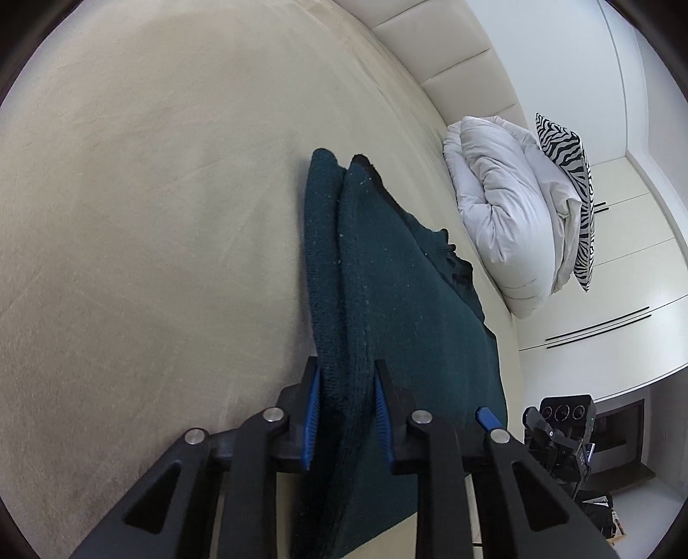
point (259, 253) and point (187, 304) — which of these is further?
point (259, 253)

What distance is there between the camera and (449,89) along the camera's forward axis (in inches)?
41.40

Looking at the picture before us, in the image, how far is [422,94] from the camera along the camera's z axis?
0.984m

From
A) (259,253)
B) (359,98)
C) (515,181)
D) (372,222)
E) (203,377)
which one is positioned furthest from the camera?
(515,181)

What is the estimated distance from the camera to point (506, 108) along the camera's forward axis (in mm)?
1087

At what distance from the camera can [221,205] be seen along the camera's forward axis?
92 millimetres

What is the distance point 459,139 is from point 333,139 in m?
0.806

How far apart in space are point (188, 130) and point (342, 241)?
0.314 feet

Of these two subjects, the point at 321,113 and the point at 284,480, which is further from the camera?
the point at 321,113

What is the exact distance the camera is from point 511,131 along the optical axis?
0.602 metres

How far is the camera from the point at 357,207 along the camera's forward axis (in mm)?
156

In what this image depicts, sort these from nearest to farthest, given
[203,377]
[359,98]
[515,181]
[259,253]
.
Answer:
[203,377]
[259,253]
[359,98]
[515,181]

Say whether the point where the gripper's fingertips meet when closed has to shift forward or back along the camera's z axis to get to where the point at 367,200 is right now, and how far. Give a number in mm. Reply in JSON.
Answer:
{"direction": "forward", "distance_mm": 39}

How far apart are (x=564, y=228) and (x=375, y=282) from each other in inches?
27.53

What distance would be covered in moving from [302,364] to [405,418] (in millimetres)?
48

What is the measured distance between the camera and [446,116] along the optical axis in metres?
1.214

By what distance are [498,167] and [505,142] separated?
100 millimetres

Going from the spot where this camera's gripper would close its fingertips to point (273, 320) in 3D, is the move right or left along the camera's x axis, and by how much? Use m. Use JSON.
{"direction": "left", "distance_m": 0.028}

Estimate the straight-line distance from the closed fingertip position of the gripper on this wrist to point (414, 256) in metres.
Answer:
0.112

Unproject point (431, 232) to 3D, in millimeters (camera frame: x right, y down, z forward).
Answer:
(97, -71, 279)

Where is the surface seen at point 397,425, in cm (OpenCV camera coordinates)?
(1.7, 4.0, 7.4)

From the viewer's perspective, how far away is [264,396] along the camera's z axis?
0.088 metres

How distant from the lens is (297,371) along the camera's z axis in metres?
0.103

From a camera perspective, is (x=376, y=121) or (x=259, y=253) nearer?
(x=259, y=253)

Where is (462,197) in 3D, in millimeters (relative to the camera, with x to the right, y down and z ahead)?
(309, -262, 611)

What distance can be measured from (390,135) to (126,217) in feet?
1.084

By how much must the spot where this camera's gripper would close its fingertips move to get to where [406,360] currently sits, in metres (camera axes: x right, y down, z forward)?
(0.038, 0.004, 0.023)
